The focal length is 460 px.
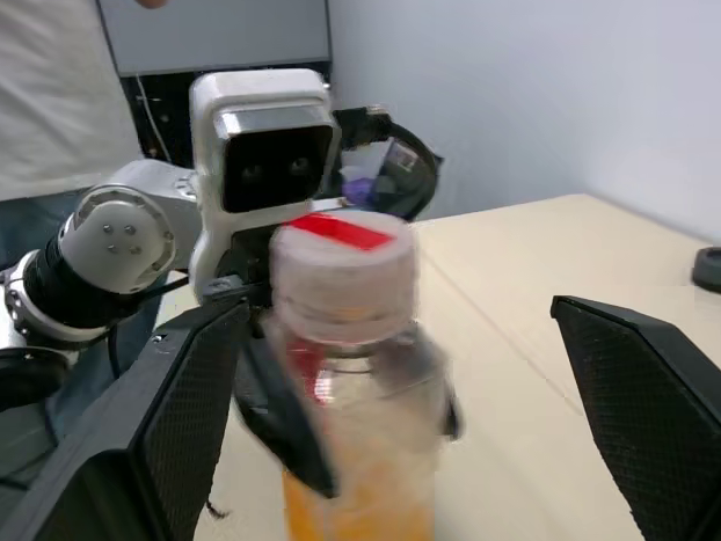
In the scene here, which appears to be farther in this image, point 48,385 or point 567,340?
point 48,385

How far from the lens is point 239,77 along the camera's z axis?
0.469ft

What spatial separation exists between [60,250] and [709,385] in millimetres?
272

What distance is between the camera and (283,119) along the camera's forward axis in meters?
0.141

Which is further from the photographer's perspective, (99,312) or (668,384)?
(99,312)

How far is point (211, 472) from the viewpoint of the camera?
7.7 centimetres

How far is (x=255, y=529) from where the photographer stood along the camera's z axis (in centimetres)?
28.5

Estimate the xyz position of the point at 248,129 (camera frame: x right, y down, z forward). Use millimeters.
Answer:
(-33, -42, 135)

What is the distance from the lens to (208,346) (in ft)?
0.251

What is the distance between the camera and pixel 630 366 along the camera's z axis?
7.7cm

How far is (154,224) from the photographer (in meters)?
0.229

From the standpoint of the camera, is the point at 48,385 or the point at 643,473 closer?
the point at 643,473

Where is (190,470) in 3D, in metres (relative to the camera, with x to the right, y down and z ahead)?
(-0.025, 0.030, 0.068)

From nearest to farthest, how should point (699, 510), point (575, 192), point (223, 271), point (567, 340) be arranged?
point (699, 510)
point (567, 340)
point (223, 271)
point (575, 192)

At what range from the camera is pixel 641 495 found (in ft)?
0.242

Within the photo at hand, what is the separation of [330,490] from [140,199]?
168 millimetres

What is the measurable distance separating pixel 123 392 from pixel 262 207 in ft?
0.342

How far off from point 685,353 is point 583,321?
0.073ft

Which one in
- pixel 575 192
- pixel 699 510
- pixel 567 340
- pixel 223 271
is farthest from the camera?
pixel 575 192

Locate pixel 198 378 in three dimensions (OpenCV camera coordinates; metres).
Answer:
(-0.026, 0.017, 0.072)

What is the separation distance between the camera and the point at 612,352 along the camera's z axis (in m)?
0.082
